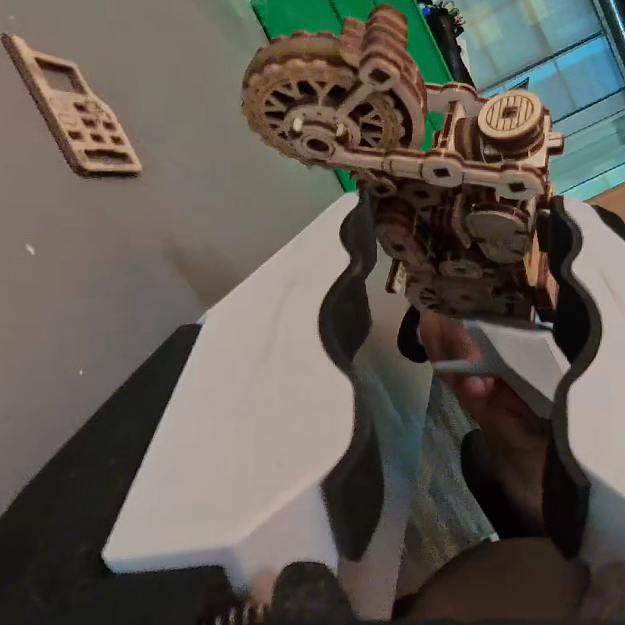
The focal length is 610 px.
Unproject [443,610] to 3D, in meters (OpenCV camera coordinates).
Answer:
(0.056, 0.119, 0.253)

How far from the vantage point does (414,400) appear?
0.37 metres

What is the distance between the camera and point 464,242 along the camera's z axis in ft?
0.48

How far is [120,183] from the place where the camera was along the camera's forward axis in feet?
0.63

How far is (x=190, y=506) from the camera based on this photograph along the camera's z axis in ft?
0.25

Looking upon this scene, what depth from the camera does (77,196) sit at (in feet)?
0.57

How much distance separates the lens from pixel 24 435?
132 millimetres

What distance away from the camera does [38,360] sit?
14.2 cm

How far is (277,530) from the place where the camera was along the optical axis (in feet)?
0.23

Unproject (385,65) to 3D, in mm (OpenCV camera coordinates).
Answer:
(15, -48, 114)

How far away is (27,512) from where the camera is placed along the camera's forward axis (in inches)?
3.11
